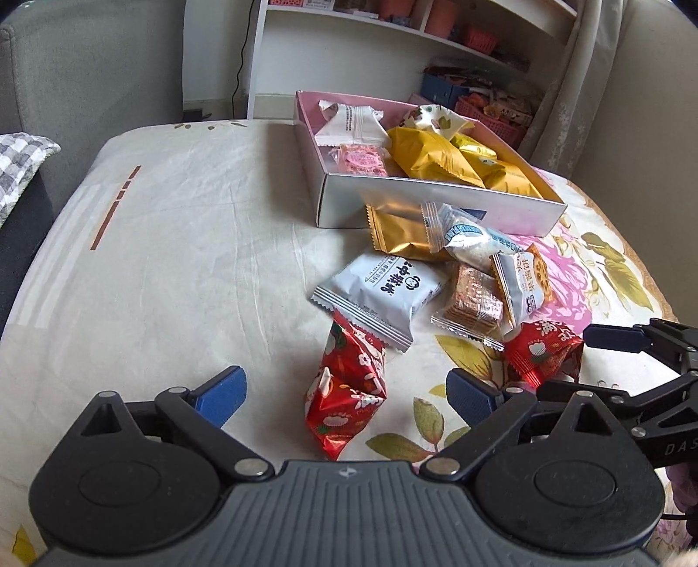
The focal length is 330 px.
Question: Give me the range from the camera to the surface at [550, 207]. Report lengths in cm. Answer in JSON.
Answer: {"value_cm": 26.1}

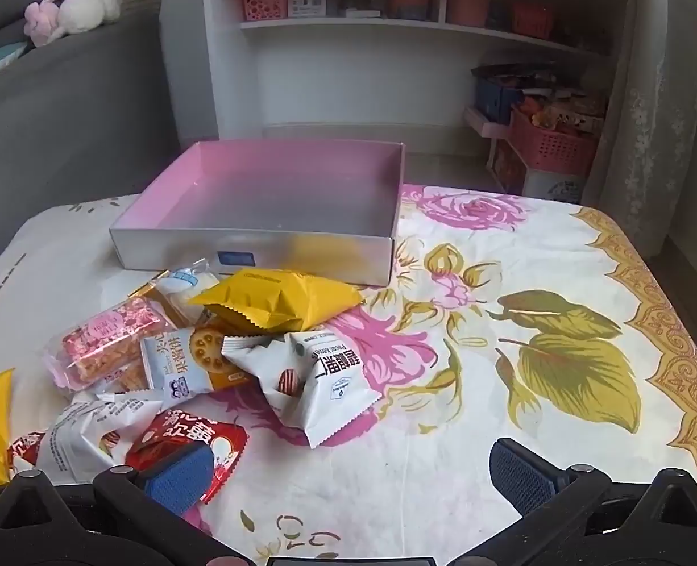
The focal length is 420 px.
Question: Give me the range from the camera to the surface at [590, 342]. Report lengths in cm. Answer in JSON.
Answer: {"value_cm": 29.5}

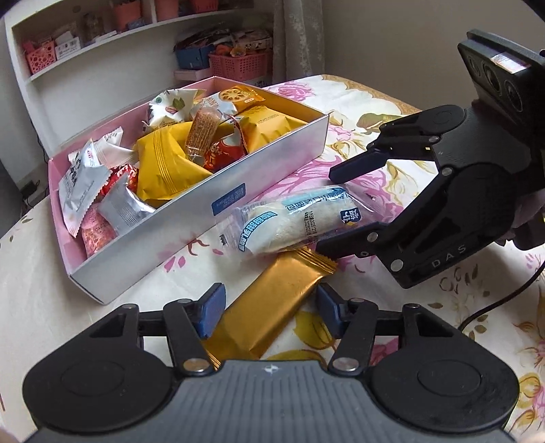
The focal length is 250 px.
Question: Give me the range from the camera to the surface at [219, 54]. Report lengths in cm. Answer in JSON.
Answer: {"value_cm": 78.1}

